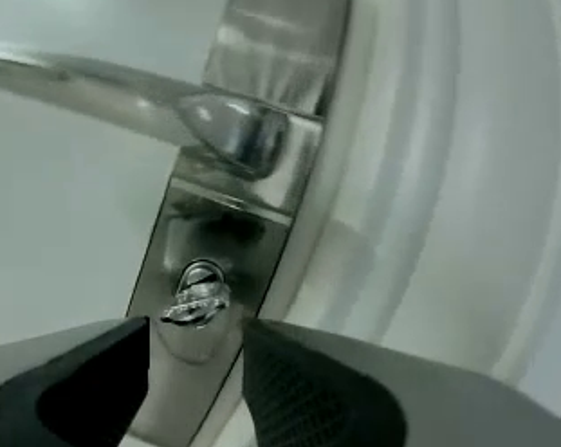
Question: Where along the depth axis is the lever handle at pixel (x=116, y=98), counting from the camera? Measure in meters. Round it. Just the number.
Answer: 0.07

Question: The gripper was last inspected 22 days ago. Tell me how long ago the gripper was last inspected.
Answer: It was last inspected 22 days ago.

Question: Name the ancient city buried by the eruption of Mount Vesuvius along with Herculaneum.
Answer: Pompeii.

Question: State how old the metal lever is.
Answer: Can't tell from the photo.

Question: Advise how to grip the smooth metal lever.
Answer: Grip it firmly but gently so the jaws don't slip or scratch its surface.

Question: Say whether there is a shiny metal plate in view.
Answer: Yes, there is.

